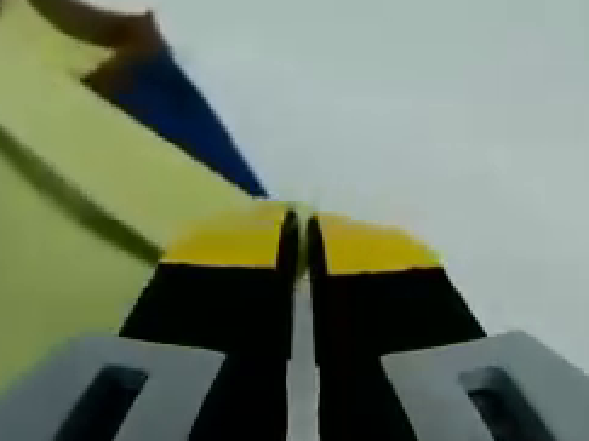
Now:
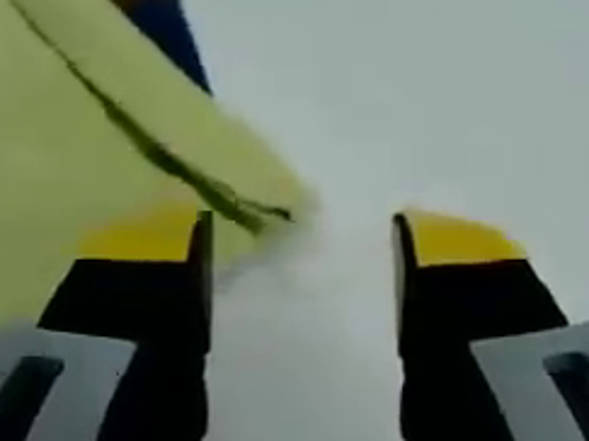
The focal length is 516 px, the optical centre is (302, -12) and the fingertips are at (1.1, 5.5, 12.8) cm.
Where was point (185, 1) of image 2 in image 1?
[178, 49]
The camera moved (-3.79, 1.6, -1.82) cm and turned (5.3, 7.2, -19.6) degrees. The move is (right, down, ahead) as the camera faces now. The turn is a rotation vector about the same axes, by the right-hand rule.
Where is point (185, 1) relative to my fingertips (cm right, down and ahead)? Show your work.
In image 1: (178, 49)
Lens distortion: small
Without the rotation = (178, 49) rotated by (-5.3, -7.2, 19.6) degrees = (84, 41)
Parallax in x = 84 - 185 = -101 px
Pixels from centre = 84 - 302 = -218 px
Depth = (focal length * move right - pixels from centre * move ahead) / parallax = (516 * (-3.79) - (-218) * (-1.82)) / (-101) = (-1955.64 - 396.76) / (-101) = -2352.4 / (-101) = 23.3 cm
Right of the camera = (x - centre x) * depth / focal length = (185 - 302) * 23.3 / 516 = -5.3 cm
Down from the camera = (y - centre y) * depth / focal length = (1 - (-12)) * 23.3 / 516 = 0.6 cm
Offset = (right, down, depth) - fingertips = (-5.3, 0.6, 23.3) - (1.1, 5.5, 12.8) = (-6.4, -4.9, 10.5) cm
Between the fingers? no
